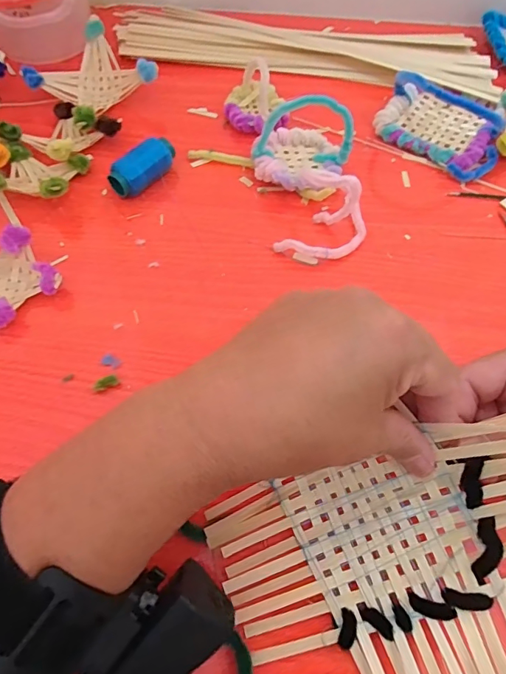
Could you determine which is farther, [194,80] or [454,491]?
[194,80]

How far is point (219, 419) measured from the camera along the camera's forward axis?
0.158 metres

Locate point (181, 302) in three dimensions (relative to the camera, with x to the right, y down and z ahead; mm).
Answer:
(-48, -23, 301)

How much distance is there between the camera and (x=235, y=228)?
1.092ft

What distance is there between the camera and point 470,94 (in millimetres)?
397

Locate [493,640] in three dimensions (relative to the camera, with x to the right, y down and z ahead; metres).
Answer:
(0.105, 0.133, 0.195)

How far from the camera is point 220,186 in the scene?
0.352 m

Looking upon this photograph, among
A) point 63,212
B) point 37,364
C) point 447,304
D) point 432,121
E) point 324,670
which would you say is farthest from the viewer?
point 432,121

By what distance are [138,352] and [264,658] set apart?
0.584ft

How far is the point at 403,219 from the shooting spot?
34.1cm

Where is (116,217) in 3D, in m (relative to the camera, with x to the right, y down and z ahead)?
(-0.103, -0.090, 0.336)

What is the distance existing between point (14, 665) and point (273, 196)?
312 mm

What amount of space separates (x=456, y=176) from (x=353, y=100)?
123mm

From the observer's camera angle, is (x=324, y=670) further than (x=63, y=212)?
No

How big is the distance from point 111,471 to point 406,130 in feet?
1.203

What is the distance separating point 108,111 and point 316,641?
407mm

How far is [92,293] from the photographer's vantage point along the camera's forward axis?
304 mm

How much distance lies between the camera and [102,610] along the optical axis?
15.4 centimetres

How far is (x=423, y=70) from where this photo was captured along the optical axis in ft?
1.371

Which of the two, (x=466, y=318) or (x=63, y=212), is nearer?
(x=466, y=318)

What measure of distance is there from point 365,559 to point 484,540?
57mm

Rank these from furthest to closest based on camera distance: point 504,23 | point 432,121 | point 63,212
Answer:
point 504,23, point 432,121, point 63,212

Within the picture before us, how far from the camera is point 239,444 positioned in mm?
156
